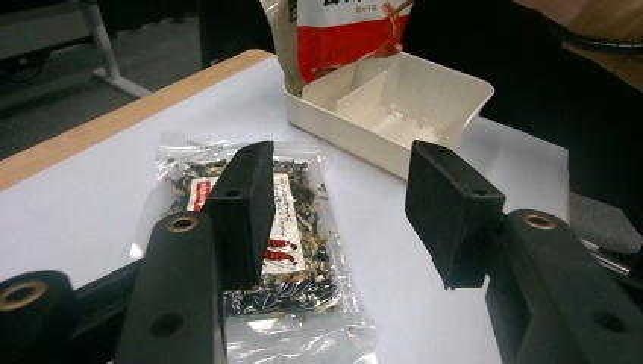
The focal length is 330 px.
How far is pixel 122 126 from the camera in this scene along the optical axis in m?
0.42

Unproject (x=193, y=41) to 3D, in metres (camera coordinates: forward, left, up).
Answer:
(2.204, 0.863, 0.947)

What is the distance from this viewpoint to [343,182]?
1.245 ft

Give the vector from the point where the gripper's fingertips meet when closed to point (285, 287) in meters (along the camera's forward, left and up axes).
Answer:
(0.155, 0.033, -0.089)

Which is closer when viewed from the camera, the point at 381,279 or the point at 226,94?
the point at 381,279

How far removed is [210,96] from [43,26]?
4.761 feet

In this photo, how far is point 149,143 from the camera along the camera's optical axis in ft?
1.28

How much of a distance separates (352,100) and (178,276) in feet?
1.22

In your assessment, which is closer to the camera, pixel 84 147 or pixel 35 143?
pixel 84 147

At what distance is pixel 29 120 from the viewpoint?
142.6 centimetres

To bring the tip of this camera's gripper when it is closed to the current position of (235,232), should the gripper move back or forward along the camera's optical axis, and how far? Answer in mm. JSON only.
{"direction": "back", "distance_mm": 28}

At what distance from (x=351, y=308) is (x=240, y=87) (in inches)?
15.12

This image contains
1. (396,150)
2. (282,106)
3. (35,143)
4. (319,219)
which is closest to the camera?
(319,219)

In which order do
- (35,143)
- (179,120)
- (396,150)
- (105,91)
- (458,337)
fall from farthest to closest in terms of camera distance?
(105,91)
(35,143)
(179,120)
(396,150)
(458,337)

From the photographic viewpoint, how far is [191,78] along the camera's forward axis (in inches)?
21.43

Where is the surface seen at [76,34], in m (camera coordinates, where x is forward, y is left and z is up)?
(1.500, 1.126, 0.682)

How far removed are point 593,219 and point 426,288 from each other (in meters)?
1.41

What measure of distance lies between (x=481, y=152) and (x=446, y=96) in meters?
0.09

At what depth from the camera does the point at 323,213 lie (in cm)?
32.8

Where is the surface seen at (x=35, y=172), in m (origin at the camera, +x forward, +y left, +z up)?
(0.345, 0.302, 0.011)

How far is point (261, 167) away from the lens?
95 mm

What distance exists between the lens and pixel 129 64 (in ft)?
6.19

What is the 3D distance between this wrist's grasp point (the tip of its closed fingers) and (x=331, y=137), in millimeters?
310

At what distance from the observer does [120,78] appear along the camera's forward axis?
1692 millimetres

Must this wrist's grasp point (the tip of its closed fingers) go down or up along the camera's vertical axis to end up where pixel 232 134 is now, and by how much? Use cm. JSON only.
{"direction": "up", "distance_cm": 5.7}

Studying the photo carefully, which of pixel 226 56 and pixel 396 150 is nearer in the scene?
pixel 396 150

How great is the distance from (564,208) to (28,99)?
2.06m
